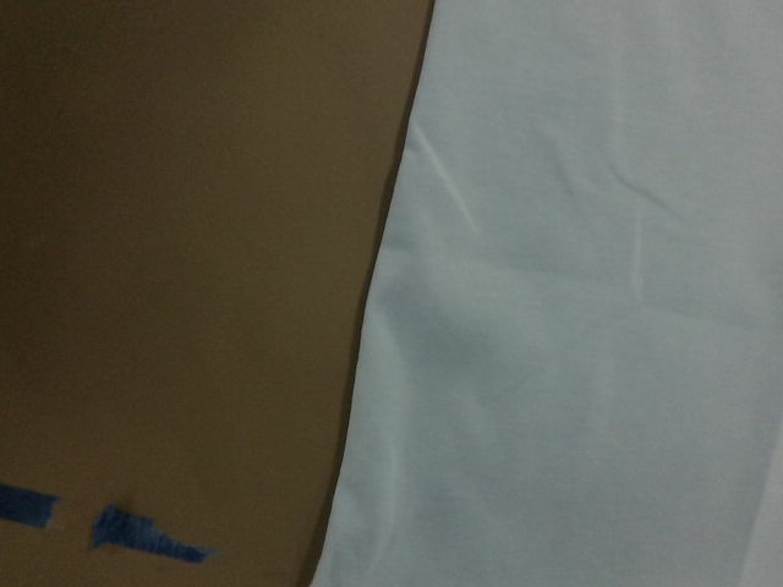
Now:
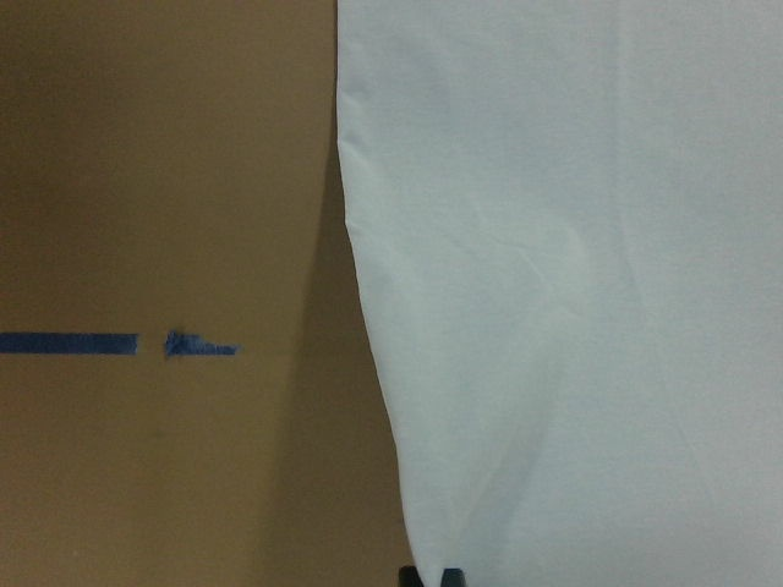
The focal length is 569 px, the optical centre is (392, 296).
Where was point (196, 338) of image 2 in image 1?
[147, 523]
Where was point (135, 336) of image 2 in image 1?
[52, 501]
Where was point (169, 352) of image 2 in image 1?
[100, 538]
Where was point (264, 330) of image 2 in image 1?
[257, 535]
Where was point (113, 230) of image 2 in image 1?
[63, 328]
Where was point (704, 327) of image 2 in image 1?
out of view
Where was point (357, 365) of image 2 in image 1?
out of view
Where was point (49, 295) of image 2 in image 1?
out of view
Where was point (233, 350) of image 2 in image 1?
[200, 555]
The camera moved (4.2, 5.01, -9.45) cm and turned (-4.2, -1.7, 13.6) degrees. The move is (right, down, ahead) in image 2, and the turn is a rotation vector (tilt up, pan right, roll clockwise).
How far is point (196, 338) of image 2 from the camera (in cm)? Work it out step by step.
In image 1: (147, 523)
Lens distortion: small
Corrected for the turn = (147, 523) rotated by (4.2, 1.7, -13.6) degrees = (226, 521)
Parallax in y = 521 − 338 = 183 px
Pixels from centre = 521 − 296 = 225 px
Depth = (focal length × move down − pixels from centre × move ahead) ÷ parallax = (569 × 5.01 − 225 × (-9.45)) ÷ 183 = (2850.69 − (-2126.25)) ÷ 183 = 4976.94 ÷ 183 = 27.2 cm
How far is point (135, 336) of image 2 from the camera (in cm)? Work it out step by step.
In image 1: (52, 501)
Lens distortion: small
Corrected for the turn = (52, 501) rotated by (4.2, 1.7, -13.6) degrees = (133, 521)
Parallax in y = 521 − 336 = 185 px
Pixels from centre = 521 − 296 = 225 px
Depth = (focal length × move down − pixels from centre × move ahead) ÷ parallax = (569 × 5.01 − 225 × (-9.45)) ÷ 185 = (2850.69 − (-2126.25)) ÷ 185 = 4976.94 ÷ 185 = 26.9 cm
